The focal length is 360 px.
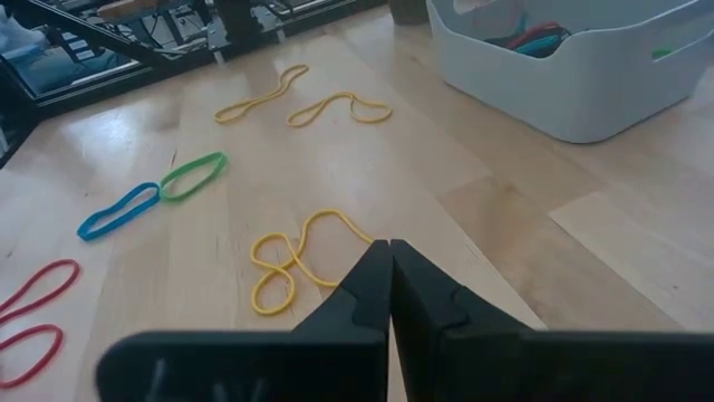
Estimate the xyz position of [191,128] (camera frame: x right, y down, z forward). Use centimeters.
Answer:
(-19.1, -8.5, 42.2)

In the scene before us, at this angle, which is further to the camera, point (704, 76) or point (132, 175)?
point (132, 175)

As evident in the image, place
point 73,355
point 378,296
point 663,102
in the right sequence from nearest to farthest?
1. point 378,296
2. point 73,355
3. point 663,102

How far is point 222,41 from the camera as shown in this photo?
0.60m

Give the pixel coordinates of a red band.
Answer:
(49, 328)

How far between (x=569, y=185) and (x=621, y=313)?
3.57 inches

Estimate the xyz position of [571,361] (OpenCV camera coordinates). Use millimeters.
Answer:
(21, 15, 34)

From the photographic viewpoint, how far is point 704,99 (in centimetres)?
26.2

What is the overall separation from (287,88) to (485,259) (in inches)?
13.45

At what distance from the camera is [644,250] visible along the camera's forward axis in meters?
0.18

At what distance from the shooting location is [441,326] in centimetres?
6.2

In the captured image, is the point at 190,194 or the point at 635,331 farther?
the point at 190,194

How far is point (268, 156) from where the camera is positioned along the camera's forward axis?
33.6 cm

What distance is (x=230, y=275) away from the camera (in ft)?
0.76

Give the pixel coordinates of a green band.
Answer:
[192,176]

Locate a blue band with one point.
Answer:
(117, 210)

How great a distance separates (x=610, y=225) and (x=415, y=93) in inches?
8.84

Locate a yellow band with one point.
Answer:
(299, 262)

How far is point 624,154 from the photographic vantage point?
0.24 m

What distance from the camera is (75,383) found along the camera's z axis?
19.6cm

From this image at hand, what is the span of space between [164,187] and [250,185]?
0.09 m
